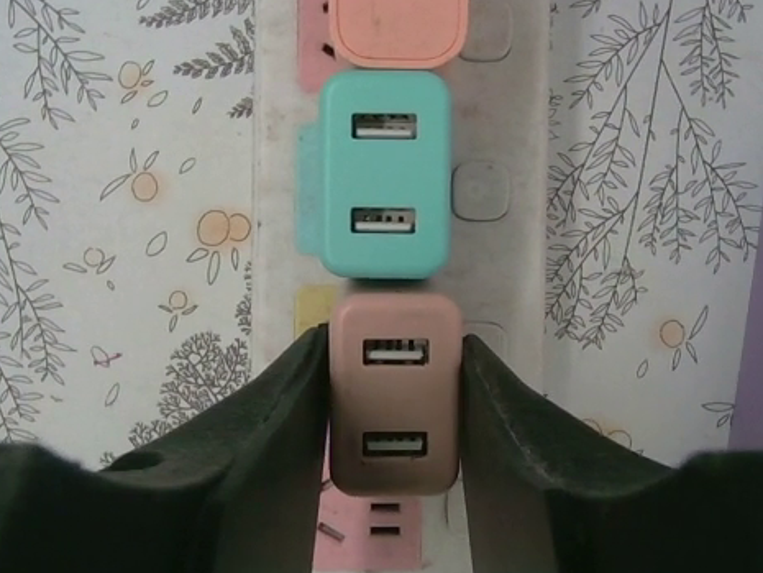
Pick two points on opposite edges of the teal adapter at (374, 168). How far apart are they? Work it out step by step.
Actual size ≈ 3.9 cm
Edge pixels: (373, 278), (376, 71)
Size in the image = √((376 - 373)² + (278 - 71)²) = 207 px
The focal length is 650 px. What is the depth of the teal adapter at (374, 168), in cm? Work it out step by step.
Depth = focal length × actual size / size in the image = 650 × 3.9 / 207 = 12.2 cm
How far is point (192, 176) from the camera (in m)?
0.196
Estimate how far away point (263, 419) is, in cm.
9.1
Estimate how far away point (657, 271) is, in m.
0.203
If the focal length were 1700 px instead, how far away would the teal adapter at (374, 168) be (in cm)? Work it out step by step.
Depth = focal length × actual size / size in the image = 1700 × 3.9 / 207 = 32.0 cm
